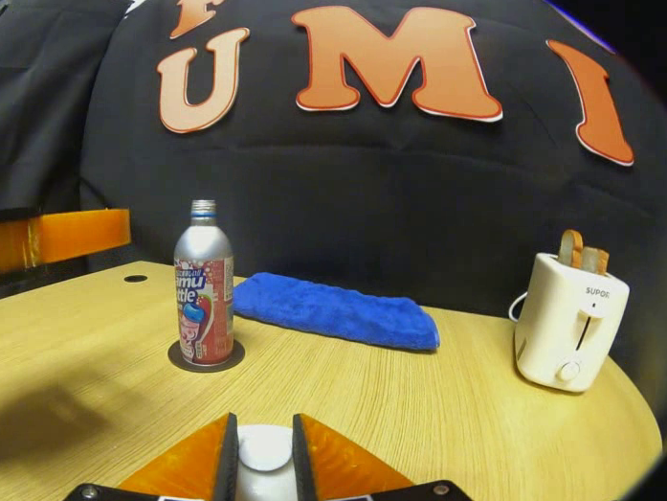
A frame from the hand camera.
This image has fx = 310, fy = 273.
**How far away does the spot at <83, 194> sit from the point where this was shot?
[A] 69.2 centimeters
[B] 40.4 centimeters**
A

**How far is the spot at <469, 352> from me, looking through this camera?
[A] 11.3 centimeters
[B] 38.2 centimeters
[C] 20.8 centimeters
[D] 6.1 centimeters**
B

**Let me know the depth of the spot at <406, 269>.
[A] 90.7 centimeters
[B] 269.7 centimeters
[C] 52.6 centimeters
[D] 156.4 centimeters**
C

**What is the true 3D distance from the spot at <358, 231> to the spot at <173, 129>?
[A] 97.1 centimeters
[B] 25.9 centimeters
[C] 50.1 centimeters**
C

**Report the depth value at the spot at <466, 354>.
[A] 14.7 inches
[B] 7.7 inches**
A

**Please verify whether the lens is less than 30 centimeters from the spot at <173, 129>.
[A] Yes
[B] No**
B

